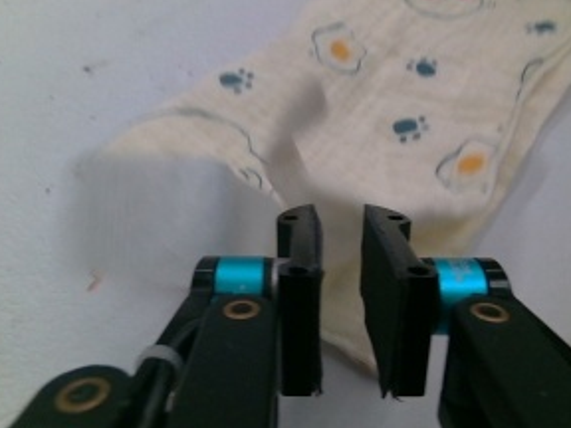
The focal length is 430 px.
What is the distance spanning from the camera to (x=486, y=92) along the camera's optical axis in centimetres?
21.2

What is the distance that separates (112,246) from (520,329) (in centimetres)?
14.8

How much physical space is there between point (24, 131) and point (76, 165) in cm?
4.1

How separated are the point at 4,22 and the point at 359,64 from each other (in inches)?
9.03

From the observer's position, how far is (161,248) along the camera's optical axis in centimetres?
16.5

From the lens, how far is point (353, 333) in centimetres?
13.9

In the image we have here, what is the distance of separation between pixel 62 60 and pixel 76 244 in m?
0.136

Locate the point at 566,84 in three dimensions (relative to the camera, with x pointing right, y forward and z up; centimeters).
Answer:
(14.2, 21.3, 6.6)

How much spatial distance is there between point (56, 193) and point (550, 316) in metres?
0.200

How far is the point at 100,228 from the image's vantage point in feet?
0.575

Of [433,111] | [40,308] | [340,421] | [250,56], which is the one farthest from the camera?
[250,56]

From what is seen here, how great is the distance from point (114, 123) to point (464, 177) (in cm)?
16.6

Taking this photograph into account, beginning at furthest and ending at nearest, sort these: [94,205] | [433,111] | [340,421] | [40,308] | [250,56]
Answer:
1. [250,56]
2. [433,111]
3. [94,205]
4. [40,308]
5. [340,421]

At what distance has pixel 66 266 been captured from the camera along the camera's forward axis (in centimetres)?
16.6

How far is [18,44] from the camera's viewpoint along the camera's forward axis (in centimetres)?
26.4

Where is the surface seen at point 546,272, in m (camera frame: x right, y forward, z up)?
(0.095, 0.152, -0.021)

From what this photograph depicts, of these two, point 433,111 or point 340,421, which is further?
point 433,111

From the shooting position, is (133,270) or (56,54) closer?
(133,270)

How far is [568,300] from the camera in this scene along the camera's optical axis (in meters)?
0.145

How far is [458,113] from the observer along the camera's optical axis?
20.2 centimetres

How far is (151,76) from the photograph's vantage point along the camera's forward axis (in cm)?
23.6

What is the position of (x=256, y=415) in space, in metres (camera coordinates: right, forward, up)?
(-0.003, 0.048, -0.023)
